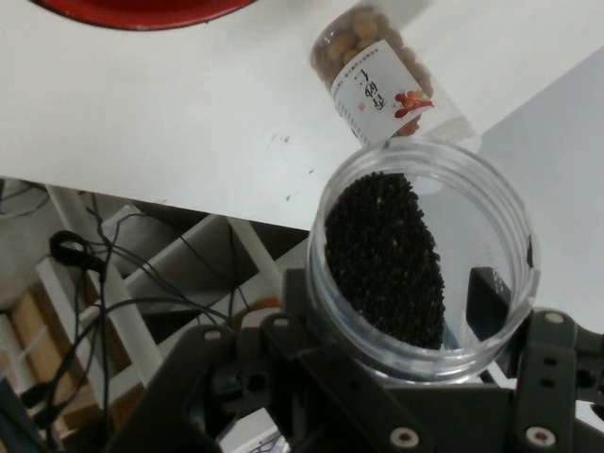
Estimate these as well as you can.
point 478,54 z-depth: 22.2 inches
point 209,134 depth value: 16.5 inches
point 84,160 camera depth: 14.4 inches
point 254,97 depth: 16.1 inches
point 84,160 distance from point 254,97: 4.9 inches
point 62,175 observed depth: 14.4 inches
